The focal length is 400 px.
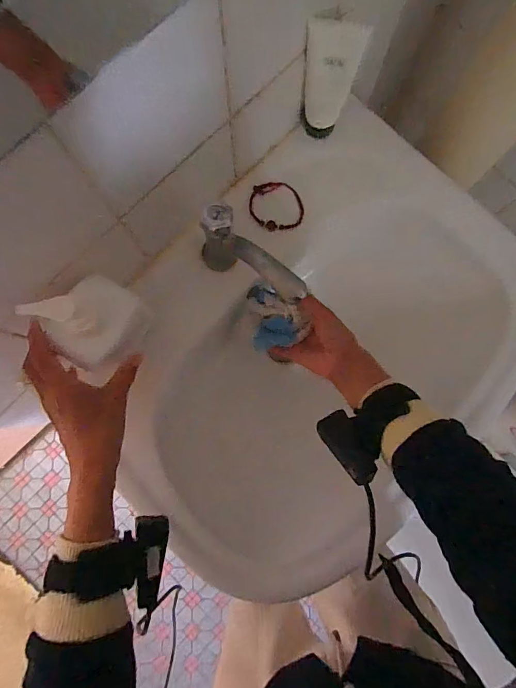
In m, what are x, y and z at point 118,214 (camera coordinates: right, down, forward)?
(-0.135, -0.125, 0.392)

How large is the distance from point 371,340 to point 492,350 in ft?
0.465

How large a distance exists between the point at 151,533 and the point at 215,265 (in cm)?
31.0

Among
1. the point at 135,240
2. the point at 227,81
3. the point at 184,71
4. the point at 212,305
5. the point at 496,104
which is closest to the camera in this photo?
the point at 184,71

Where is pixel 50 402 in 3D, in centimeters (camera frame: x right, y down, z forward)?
(-18.2, 5.1, 35.5)

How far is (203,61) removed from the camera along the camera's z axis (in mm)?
314

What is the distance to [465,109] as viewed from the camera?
0.661m

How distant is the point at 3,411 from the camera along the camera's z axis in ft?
1.749

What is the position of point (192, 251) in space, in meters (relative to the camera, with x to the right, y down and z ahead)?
(-0.081, -0.115, 0.502)

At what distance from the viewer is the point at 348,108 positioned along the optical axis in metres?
0.505

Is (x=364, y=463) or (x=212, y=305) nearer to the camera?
(x=364, y=463)

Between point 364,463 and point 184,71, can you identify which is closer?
point 184,71

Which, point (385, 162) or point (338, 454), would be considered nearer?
point (338, 454)

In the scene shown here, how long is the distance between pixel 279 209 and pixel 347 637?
19.64 inches

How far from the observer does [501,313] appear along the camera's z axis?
0.492 m

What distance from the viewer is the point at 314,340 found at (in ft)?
1.558

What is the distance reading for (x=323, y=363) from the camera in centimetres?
45.9

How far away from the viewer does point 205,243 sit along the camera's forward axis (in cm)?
50.2

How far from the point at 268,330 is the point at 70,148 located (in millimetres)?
290

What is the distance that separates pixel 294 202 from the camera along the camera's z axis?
1.672 ft

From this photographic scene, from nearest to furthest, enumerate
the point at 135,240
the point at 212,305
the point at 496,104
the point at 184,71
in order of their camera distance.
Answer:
the point at 184,71, the point at 135,240, the point at 212,305, the point at 496,104

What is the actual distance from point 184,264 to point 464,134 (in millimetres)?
538

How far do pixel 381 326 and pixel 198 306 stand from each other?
0.234 m
